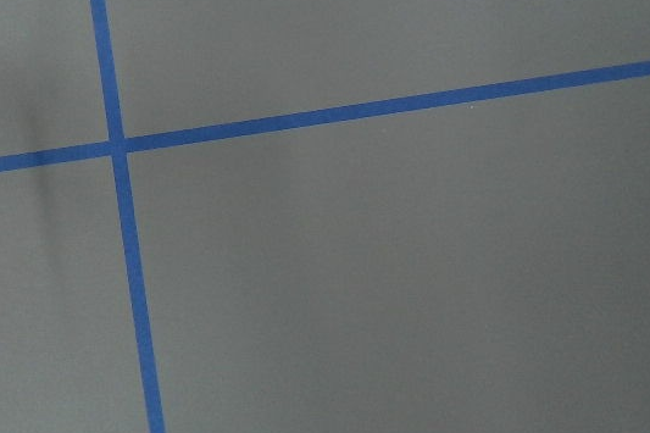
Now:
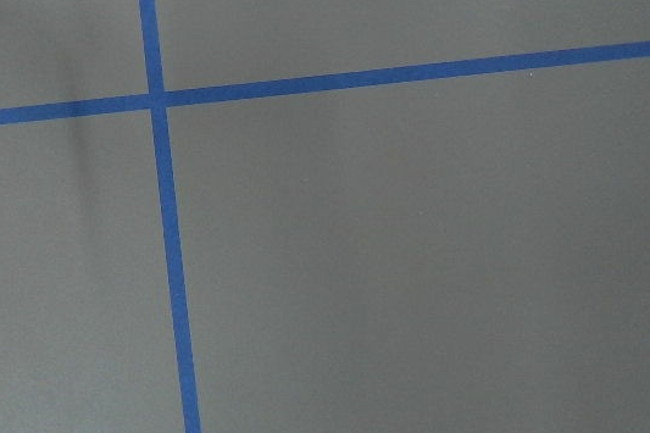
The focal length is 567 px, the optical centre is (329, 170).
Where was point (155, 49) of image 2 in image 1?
[114, 99]
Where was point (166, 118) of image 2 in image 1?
[127, 164]
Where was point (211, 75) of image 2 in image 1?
[169, 120]
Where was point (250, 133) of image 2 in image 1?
[208, 174]
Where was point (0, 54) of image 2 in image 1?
out of view
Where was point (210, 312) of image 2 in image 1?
[175, 350]
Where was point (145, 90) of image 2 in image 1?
[106, 138]
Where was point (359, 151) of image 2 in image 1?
[312, 187]
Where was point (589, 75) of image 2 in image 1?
[526, 105]
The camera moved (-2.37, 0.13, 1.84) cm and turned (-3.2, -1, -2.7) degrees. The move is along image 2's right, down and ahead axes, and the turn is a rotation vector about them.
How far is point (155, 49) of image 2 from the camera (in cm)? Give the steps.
Same point in image 1: (114, 99)
Lens distortion: small
Corrected for the turn = (114, 99) rotated by (3.2, 1, 2.7) degrees = (128, 57)
Disparity in x = 128 − 155 = -27 px
Pixels from centre = 128 − 329 = -201 px
Depth = (focal length × move right − pixels from centre × move ahead) ÷ disparity = (567 × (-2.37) − (-201) × 1.84) ÷ (-27) = (-1343.79 − (-369.84)) ÷ (-27) = -973.95 ÷ (-27) = 36.1 cm
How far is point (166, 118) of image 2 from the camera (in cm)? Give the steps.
Same point in image 1: (127, 164)
Lens distortion: small
Corrected for the turn = (127, 164) rotated by (3.2, 1, 2.7) degrees = (139, 123)
Disparity in x = 139 − 166 = -27 px
Pixels from centre = 139 − 329 = -190 px
Depth = (focal length × move right − pixels from centre × move ahead) ÷ disparity = (567 × (-2.37) − (-190) × 1.84) ÷ (-27) = (-1343.79 − (-349.6)) ÷ (-27) = -994.19 ÷ (-27) = 36.8 cm
